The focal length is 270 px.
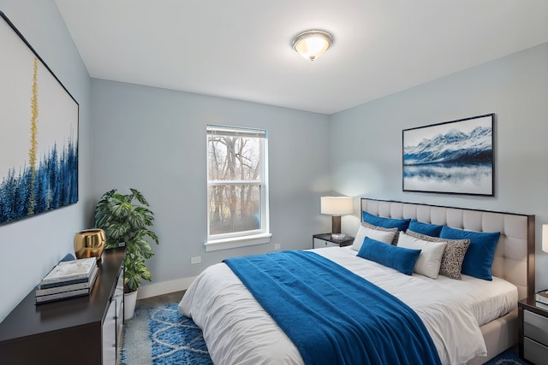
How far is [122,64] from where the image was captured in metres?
2.65

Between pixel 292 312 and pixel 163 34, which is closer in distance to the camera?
pixel 292 312

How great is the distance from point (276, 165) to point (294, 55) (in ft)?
6.39

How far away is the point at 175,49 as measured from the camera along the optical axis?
234 cm

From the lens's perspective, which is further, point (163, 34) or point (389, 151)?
point (389, 151)

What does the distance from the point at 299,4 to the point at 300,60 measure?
0.81 m

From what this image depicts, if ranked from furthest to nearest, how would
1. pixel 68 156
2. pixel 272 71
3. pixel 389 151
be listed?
1. pixel 389 151
2. pixel 272 71
3. pixel 68 156

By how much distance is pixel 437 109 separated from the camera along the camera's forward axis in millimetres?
3039

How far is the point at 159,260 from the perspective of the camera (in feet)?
10.9

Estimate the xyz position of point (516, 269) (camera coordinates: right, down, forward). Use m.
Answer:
(2.14, 0.77, 2.36)

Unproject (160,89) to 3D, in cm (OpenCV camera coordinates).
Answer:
(-141, -116, 333)

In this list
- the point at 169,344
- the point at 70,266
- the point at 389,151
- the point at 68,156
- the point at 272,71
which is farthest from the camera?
the point at 389,151

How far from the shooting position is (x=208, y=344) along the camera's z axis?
6.37 ft

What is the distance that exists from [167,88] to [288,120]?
71.9 inches

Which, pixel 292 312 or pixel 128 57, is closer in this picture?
pixel 292 312

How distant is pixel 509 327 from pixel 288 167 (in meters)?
3.05

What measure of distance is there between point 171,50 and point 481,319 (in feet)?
11.0

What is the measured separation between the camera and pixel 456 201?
9.45 feet

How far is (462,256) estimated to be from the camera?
2.41 metres

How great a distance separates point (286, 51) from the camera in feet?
7.84

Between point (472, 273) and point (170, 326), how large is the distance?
285cm

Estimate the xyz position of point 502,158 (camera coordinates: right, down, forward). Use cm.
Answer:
(215, -23, 253)

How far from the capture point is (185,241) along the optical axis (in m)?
3.50
